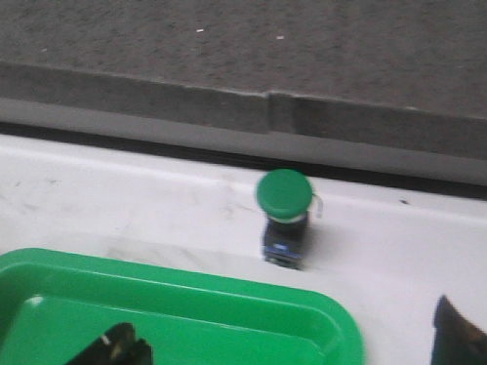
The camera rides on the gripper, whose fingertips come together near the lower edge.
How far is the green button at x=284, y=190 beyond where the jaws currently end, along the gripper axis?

~19.6 centimeters

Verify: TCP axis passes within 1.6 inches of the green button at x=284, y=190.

yes

